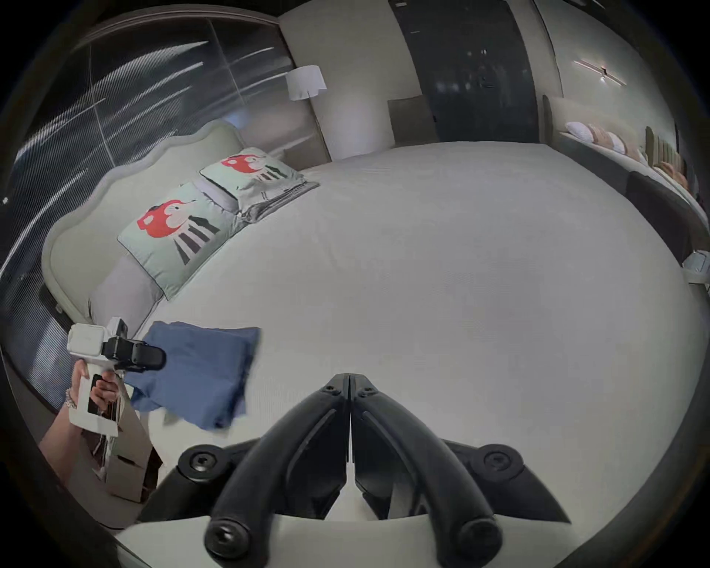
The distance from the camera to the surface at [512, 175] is 44.4cm.
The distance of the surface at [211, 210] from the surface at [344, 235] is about 58.8cm.
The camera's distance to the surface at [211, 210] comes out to 64.0cm.
